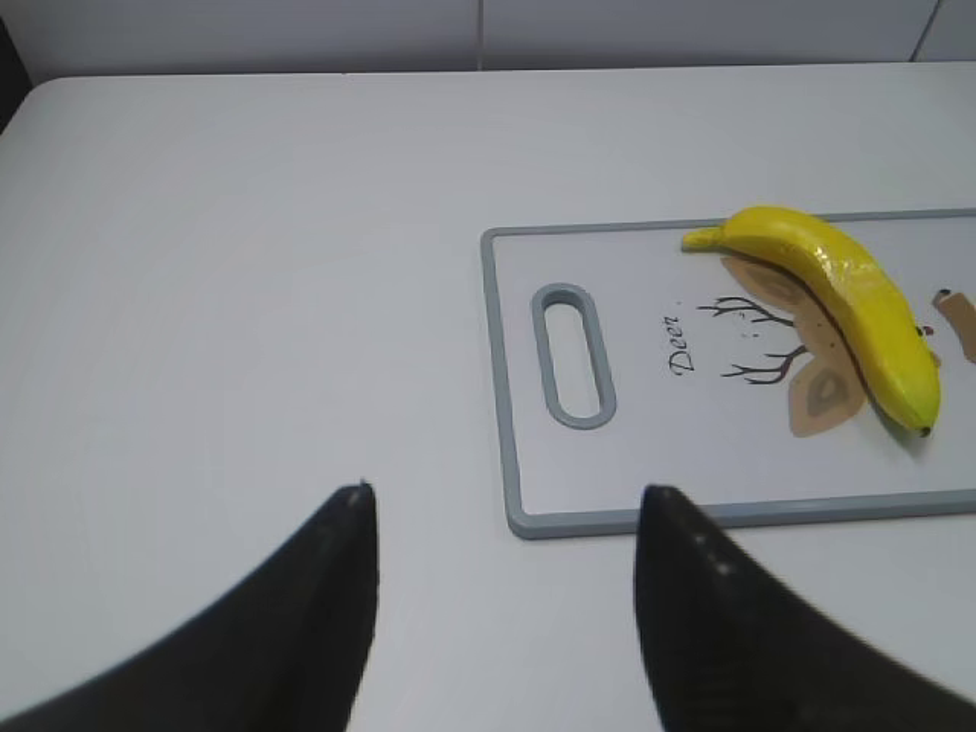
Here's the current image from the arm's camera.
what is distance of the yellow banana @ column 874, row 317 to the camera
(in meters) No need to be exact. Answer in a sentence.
In this image, the depth of the yellow banana @ column 874, row 317 is roughly 0.43 m.
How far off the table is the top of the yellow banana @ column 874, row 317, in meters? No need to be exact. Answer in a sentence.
Measured up from the table, the highest point of the yellow banana @ column 874, row 317 is at 0.04 m.
